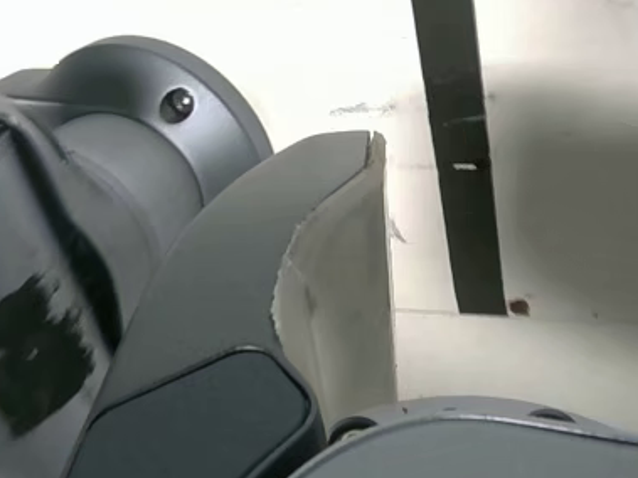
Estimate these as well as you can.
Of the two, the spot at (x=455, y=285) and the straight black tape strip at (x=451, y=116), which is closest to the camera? The straight black tape strip at (x=451, y=116)
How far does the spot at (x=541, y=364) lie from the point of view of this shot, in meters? Roughly 0.272 m
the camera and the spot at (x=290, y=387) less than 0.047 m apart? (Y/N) N
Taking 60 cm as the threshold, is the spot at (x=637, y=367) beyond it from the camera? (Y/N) N
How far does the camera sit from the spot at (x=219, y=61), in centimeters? Roughly 24.3 cm
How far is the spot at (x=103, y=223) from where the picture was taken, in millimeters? Roughly 207 mm
